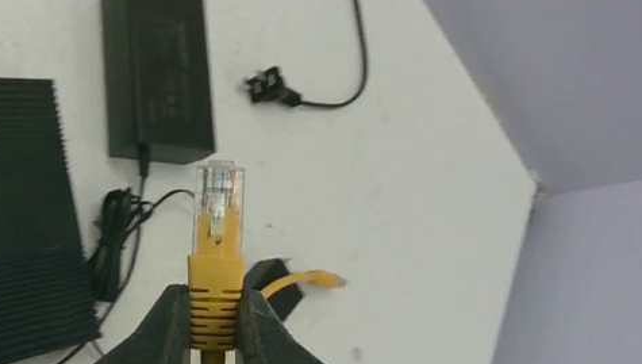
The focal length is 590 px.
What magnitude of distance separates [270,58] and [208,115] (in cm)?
12.6

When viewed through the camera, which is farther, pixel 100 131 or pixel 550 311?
pixel 550 311

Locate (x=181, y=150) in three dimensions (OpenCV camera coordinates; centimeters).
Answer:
(-8.4, -1.9, 34.5)

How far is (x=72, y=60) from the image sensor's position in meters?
0.336

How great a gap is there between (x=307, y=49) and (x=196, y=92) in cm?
17.3

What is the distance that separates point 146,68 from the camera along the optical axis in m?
0.332

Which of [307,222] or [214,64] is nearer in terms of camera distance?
[214,64]

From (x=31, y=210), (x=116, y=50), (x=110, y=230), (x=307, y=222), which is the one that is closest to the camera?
(x=31, y=210)

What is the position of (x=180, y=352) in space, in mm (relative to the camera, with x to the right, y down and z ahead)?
(-24, 29, 97)

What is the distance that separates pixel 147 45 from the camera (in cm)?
33.6

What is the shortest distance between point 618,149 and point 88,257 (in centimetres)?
64.4

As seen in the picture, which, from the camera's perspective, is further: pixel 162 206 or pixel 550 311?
pixel 550 311

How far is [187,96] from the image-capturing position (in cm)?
35.0

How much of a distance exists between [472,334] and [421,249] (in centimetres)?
11.3

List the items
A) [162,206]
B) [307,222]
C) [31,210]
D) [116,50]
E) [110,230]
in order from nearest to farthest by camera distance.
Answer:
[31,210] < [110,230] < [116,50] < [162,206] < [307,222]

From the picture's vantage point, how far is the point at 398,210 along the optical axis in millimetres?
556

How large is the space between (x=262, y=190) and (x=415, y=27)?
308 millimetres

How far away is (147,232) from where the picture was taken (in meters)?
0.348

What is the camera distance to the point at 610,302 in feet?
2.137

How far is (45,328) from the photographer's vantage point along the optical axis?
0.263m

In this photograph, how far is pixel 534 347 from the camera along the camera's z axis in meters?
0.660

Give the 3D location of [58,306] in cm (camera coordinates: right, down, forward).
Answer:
(-12.9, 6.1, 27.0)

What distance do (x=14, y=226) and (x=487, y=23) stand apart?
0.577 meters
